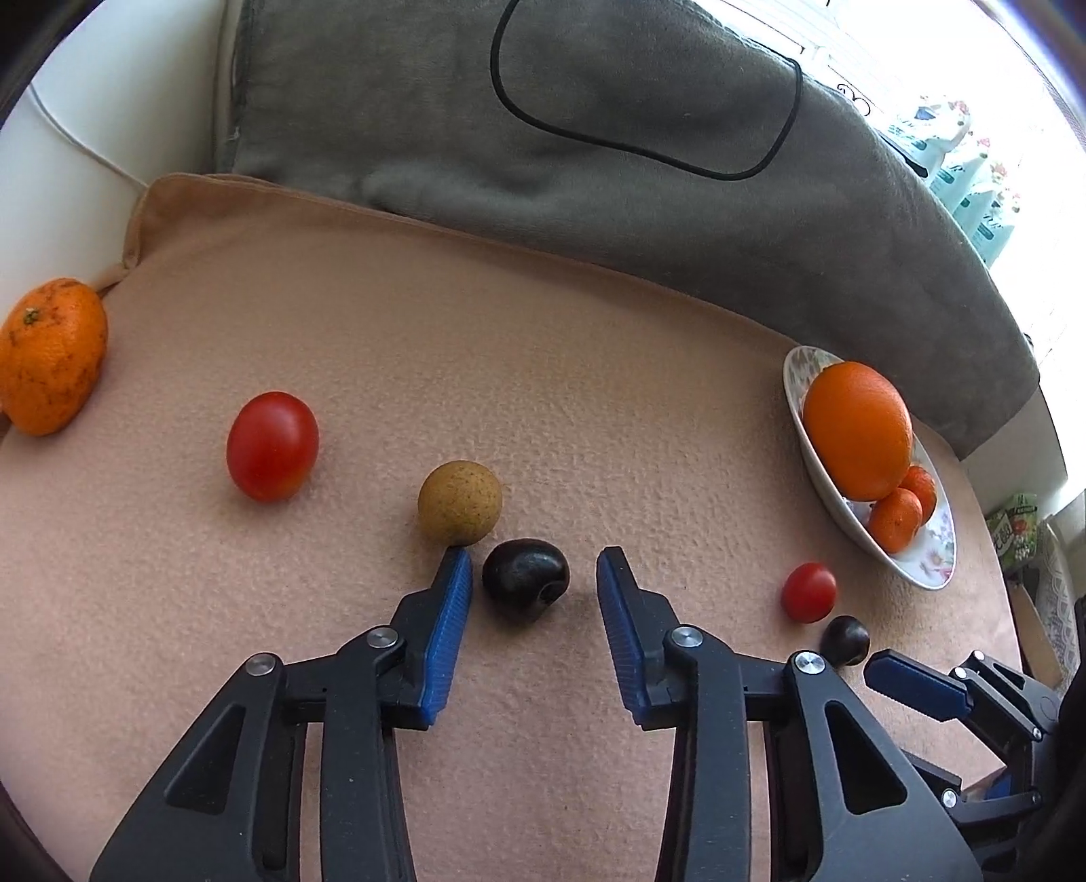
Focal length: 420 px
- width of the dark glossy round fruit located at <527, 577> in scene: 2 cm.
- real distance the tan speckled ball-shaped fruit located at <460, 503> to the peach fleece blanket located at <544, 353>: 10 cm.
- the dark glossy round fruit located at <527, 577> range from camera: 11 cm.
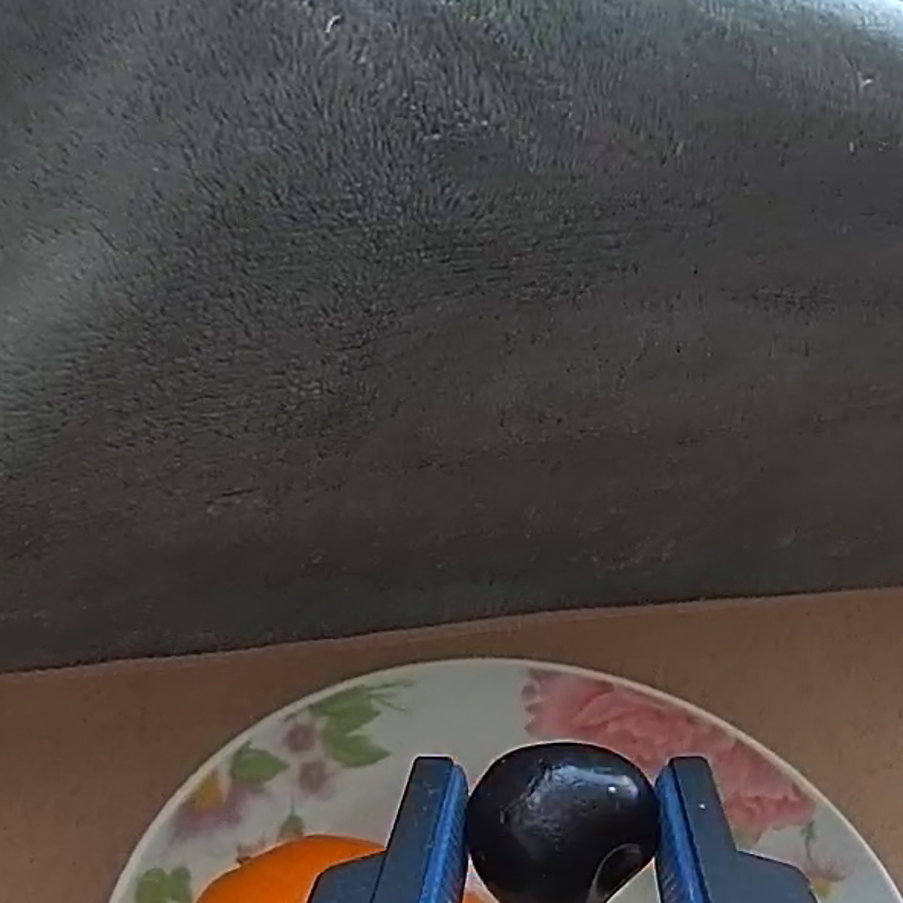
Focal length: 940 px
- real distance the grey blanket located at <353, 217> to the floral plate located at <215, 829>: 12 cm.
- the floral plate located at <215, 829> range from camera: 18 cm.
